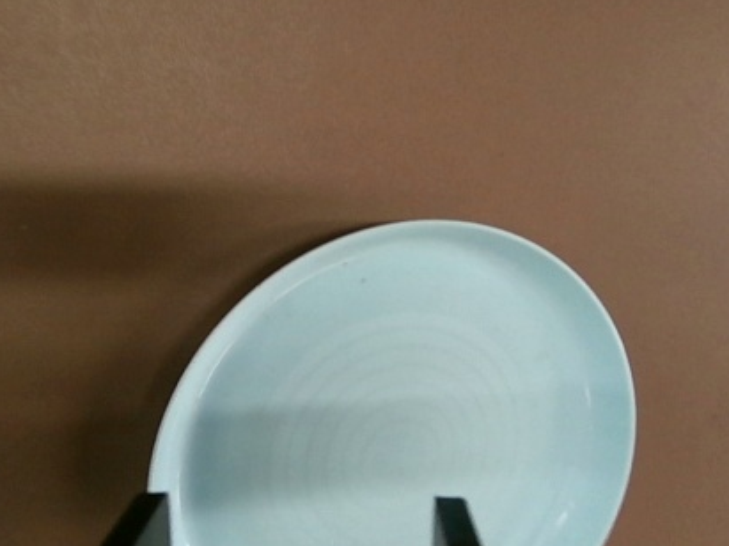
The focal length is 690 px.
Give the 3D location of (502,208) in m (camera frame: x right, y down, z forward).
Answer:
(0.051, -0.024, 0.255)

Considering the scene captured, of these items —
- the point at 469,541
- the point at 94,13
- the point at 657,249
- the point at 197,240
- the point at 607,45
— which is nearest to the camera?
the point at 469,541

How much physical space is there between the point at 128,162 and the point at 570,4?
0.164 meters

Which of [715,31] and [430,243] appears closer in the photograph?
[430,243]

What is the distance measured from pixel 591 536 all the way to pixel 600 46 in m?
0.192

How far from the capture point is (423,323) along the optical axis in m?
0.249

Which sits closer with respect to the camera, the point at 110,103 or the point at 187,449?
the point at 110,103

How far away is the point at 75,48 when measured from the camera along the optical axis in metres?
0.200

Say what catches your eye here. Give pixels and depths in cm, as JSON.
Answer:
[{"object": "pale blue plate", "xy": [399, 421], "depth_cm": 25.5}]

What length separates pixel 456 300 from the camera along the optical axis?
0.821 feet

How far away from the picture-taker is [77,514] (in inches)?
8.92

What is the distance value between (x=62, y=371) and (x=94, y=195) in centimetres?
5.7

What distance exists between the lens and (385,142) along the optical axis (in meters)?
0.236

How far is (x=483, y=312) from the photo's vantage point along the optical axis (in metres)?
0.255

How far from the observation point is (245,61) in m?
0.216

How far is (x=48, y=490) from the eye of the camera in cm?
22.2

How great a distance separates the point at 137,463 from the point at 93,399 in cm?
2.7

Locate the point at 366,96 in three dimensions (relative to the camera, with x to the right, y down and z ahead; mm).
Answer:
(0, -59, 231)
